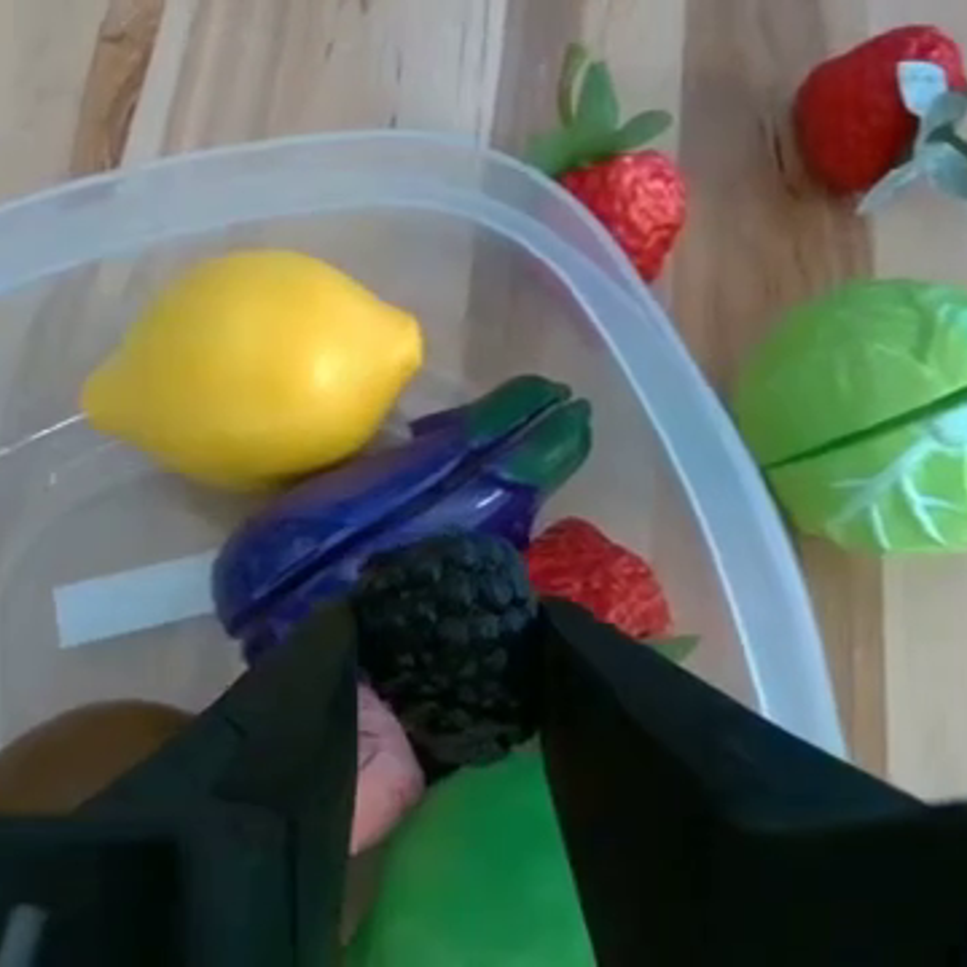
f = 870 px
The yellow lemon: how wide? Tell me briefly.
My estimate is 4.5 cm.
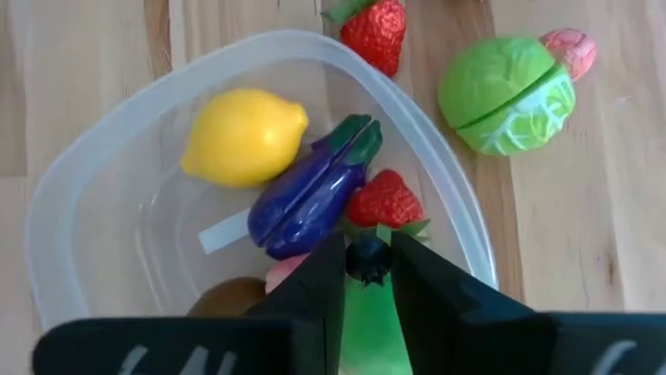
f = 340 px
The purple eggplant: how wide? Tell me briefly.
My estimate is 2.9 cm.
